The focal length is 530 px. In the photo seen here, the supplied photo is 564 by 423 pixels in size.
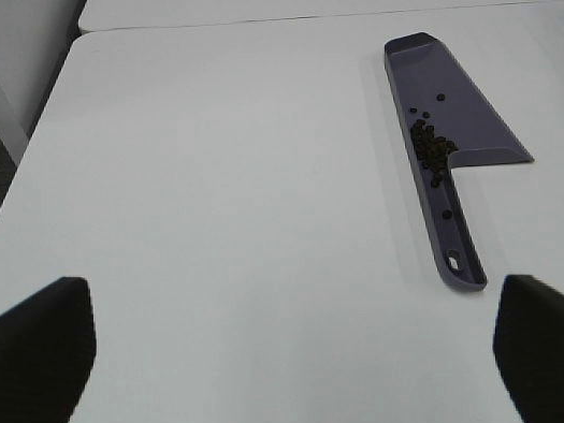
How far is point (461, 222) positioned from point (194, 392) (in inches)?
9.90

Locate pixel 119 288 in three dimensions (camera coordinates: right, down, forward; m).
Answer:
(-0.130, 0.061, 0.436)

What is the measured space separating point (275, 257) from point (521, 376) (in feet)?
1.118

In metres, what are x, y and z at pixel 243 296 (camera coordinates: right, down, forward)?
(-0.030, 0.067, 0.426)

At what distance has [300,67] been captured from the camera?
0.614 metres

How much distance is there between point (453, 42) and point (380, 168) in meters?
0.236

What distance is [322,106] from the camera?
568mm

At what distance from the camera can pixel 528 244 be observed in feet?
1.462

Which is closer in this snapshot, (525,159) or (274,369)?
(274,369)

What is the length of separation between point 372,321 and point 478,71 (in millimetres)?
346

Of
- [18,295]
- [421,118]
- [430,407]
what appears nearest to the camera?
[430,407]

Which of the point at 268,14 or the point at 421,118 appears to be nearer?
the point at 421,118

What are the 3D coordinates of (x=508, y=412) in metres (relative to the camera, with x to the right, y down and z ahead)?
(0.150, 0.132, 0.360)

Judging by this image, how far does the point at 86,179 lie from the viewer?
1.690 ft

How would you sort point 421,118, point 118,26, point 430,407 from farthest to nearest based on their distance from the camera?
point 118,26 > point 421,118 > point 430,407

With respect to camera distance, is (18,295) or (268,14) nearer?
(18,295)

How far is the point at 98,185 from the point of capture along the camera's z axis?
0.510 meters

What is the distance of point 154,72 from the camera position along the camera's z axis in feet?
2.036

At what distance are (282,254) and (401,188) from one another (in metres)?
0.132

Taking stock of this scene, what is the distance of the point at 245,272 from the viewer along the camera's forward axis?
44.1cm

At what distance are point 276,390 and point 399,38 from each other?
0.440m

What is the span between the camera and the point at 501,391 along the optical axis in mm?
369

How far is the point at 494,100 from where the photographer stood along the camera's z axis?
22.20 inches
